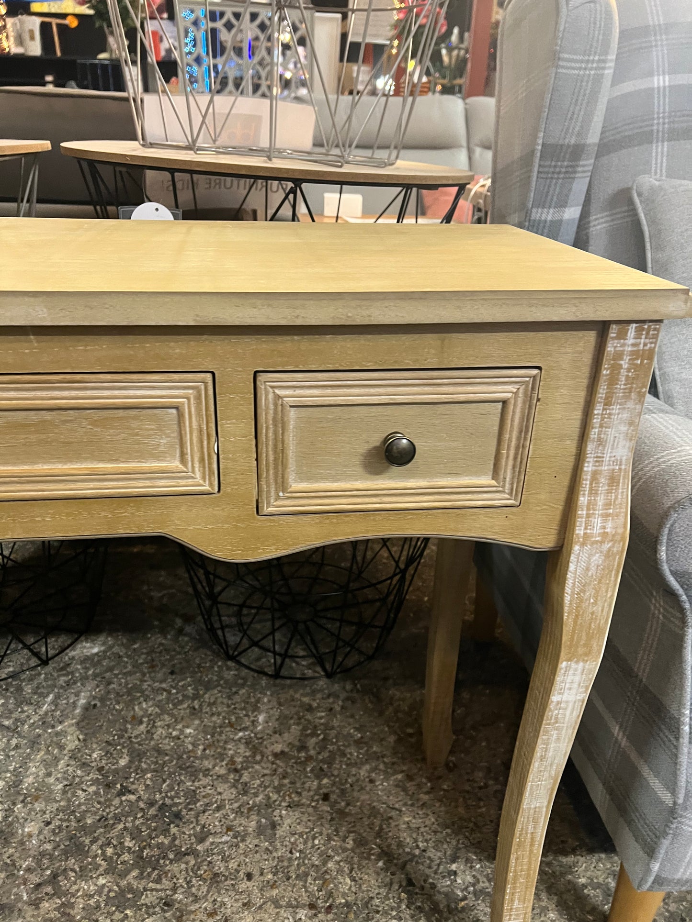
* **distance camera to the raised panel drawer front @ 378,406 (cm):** 85.6
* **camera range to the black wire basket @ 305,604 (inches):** 59.1
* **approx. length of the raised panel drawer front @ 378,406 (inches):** 9.5
